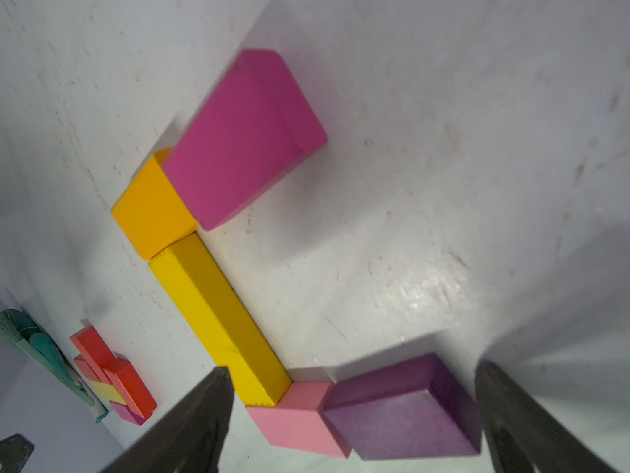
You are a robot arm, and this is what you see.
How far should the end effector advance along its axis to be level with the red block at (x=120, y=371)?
I'd say 5 inches.
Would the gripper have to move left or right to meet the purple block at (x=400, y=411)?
Pretty sure it's right.
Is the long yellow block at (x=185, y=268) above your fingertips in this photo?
Yes.
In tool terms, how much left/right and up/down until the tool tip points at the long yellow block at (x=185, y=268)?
3 inches left and 0 inches up, then it's aligned.
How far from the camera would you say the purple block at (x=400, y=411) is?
I'd say 4 inches.
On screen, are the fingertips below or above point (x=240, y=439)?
In the image, the fingertips are above point (x=240, y=439).
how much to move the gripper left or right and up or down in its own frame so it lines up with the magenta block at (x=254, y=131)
The sideways and vertical offset from the gripper's axis to the magenta block at (x=254, y=131) is 1 inch left and 3 inches up.
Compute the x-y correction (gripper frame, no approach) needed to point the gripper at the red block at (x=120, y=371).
The sideways and vertical offset from the gripper's axis to the red block at (x=120, y=371) is 9 inches left and 6 inches down.
